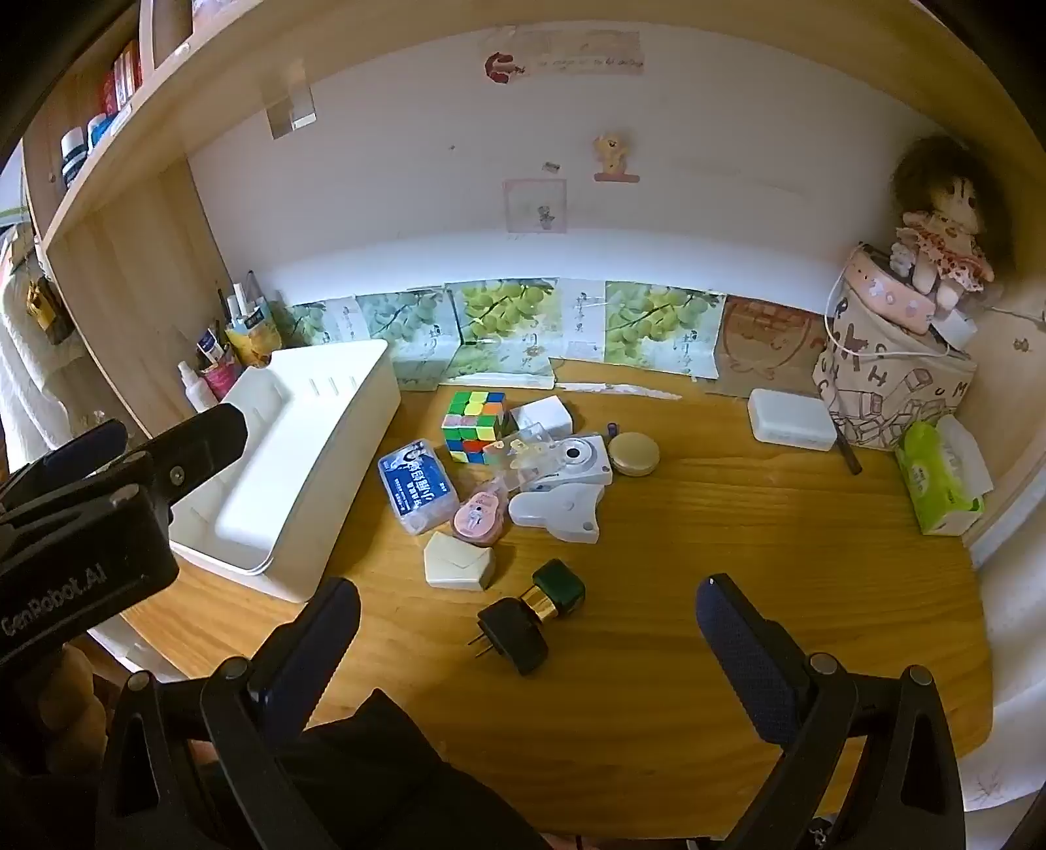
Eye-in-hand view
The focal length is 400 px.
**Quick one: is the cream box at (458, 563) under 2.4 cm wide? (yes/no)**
no

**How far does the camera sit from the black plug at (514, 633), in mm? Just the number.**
281

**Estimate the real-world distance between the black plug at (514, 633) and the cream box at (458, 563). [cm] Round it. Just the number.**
8

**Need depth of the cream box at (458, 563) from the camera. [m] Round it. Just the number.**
0.32

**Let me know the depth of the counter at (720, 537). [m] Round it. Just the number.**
0.34

